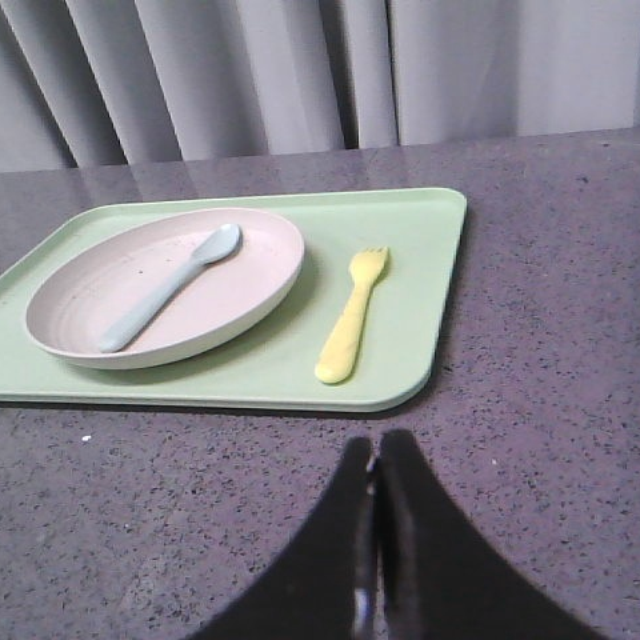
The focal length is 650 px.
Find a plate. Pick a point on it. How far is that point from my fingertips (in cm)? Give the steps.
Where the fingertips would meet: pixel (390, 484), depth ≈ 11.7 cm
Plate: pixel (82, 299), depth ≈ 49.3 cm
Forward = object depth − fingertip depth = 49.3 − 11.7 = 37.6 cm
Right of the fingertips ≈ -22.0 cm
Down from the fingertips ≈ -3.6 cm
Total distance = √(forward² + right² + down²) = √(37.6² + (-22.0)² + (-3.6)²) = 43.7 cm
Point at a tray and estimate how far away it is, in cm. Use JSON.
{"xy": [260, 370], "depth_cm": 40.2}
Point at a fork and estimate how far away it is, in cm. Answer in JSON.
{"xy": [338, 359], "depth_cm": 38.9}
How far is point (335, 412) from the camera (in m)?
0.36
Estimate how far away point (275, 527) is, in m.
0.31
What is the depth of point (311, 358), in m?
0.40
